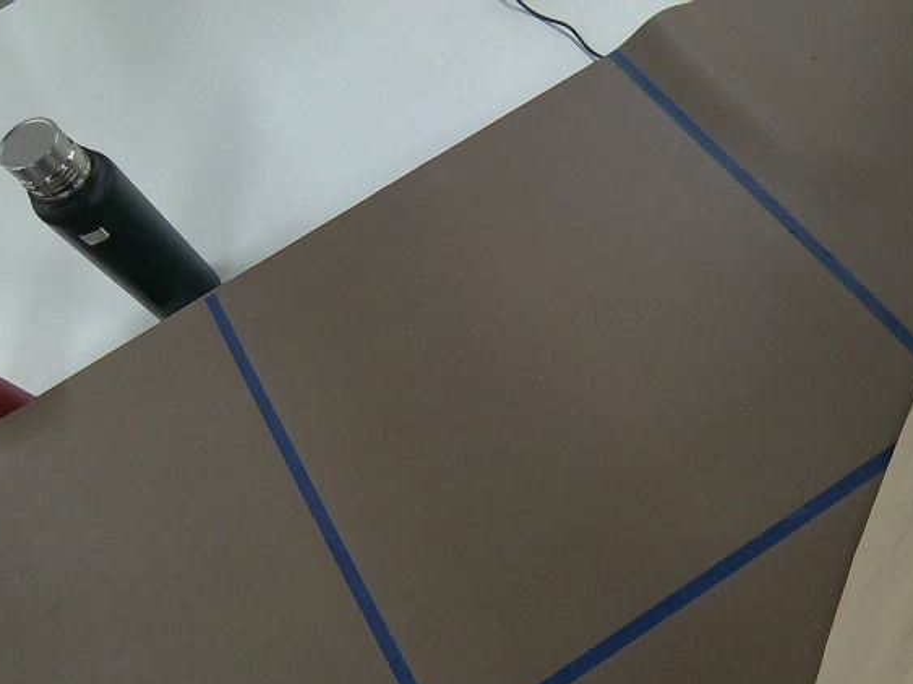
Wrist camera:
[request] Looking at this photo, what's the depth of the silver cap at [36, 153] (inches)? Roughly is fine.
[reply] 22 in
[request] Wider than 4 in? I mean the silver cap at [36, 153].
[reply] no
